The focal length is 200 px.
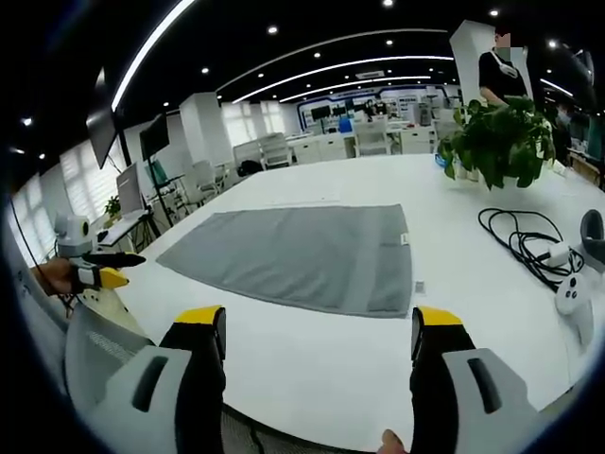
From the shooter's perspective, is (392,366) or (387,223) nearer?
(392,366)

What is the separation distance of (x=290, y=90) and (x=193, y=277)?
6933 millimetres

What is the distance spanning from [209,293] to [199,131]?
4610 millimetres

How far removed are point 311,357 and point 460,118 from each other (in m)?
0.719

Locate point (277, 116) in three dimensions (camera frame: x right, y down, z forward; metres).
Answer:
(-1.184, -3.503, 6.000)

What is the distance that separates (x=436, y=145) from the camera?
2.175 metres

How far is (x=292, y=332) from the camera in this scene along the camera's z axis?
24.6 cm

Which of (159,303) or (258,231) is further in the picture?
(258,231)

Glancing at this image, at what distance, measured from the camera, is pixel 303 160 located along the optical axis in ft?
9.948

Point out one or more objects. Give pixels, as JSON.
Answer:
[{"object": "potted plant", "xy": [496, 142]}, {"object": "person", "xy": [501, 71]}, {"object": "black cable", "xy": [520, 241]}, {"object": "white controller", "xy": [572, 293]}]

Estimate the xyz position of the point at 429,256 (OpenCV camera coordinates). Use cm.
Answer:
(20.7, 6.3, 31.0)

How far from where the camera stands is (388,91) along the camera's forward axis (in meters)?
5.267

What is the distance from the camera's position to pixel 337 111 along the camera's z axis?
212.77 inches

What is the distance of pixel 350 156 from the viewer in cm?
287.1

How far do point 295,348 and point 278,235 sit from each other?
31.4 centimetres

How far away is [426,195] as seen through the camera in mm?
517

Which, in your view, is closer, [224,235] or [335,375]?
[335,375]

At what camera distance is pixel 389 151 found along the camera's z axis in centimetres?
246.4
